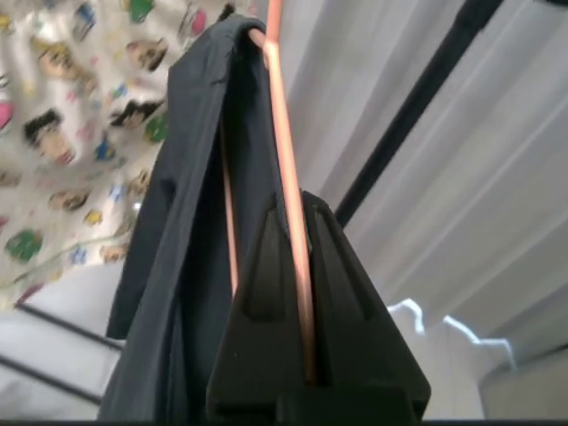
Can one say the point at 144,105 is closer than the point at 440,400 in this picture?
Yes

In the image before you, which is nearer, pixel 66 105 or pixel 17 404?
pixel 66 105

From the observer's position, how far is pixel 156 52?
1.350ft

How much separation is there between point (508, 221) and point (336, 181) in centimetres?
50.6

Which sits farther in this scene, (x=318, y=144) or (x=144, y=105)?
(x=318, y=144)

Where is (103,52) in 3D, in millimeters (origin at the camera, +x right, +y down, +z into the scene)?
(-185, -165, 378)

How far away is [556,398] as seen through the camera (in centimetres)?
118.6

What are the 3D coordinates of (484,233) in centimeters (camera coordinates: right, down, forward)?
(60.4, 6.3, 117.9)

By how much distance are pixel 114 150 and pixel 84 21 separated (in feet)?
0.52

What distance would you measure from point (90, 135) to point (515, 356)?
1675 mm

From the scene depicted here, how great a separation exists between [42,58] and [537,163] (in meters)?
1.09

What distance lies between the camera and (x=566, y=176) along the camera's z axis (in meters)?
1.00

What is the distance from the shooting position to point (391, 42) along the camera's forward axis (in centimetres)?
90.3

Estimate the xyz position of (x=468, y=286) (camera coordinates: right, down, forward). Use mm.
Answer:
(637, 257, 1353)

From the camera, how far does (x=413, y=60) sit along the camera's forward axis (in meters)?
0.92

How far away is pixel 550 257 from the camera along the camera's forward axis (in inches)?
47.04

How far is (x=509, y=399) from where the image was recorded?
1.31m

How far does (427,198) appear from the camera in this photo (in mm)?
1152

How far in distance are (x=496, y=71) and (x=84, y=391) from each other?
127.5 cm

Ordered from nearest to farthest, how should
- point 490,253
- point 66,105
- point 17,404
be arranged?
point 66,105, point 17,404, point 490,253

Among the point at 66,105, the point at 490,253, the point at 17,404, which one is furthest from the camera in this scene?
the point at 490,253

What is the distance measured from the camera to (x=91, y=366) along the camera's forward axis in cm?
99.0

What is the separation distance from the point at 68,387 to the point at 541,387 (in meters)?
1.41
